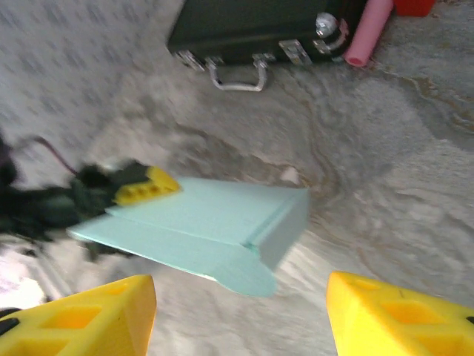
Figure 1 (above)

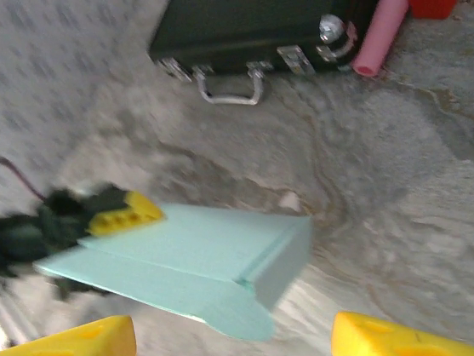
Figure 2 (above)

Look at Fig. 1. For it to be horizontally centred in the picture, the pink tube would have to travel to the left.
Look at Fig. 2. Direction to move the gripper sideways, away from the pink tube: left.
